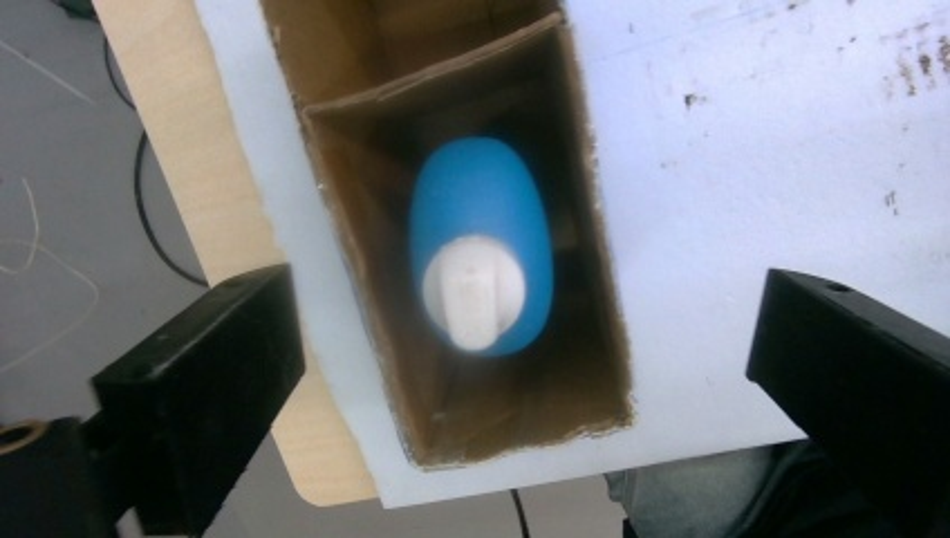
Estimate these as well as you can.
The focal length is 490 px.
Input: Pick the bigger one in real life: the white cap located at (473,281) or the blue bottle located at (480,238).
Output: The blue bottle.
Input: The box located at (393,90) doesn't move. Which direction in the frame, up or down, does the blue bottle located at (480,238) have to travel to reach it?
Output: Up.
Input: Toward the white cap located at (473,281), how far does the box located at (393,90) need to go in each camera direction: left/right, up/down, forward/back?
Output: Right 28mm; down 66mm; back 25mm.
